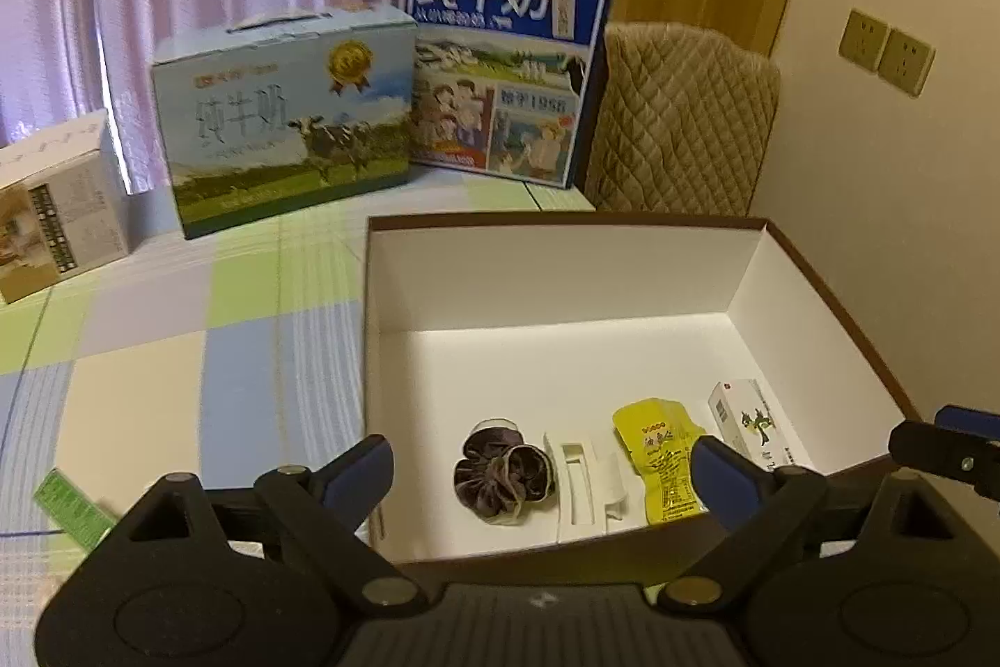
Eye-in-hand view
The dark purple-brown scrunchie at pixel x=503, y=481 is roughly 5.8 centimetres across.
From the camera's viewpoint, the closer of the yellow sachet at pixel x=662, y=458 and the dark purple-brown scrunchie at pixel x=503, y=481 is the dark purple-brown scrunchie.
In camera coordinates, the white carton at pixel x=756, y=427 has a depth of 37.8 centimetres.
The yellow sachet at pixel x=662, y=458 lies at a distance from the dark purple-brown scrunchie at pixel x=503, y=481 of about 12.2 centimetres.
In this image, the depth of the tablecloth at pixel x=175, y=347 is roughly 37.1 centimetres.
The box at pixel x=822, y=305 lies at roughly 37.7 centimetres from the camera.
